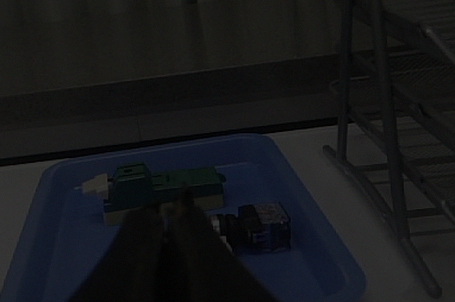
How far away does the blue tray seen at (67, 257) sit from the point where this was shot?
522 mm
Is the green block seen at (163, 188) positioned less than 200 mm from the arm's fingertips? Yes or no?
no
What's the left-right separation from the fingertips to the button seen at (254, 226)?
right: 80 mm
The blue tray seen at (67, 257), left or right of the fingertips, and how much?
left: 79 mm
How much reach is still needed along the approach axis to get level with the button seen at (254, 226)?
321 mm
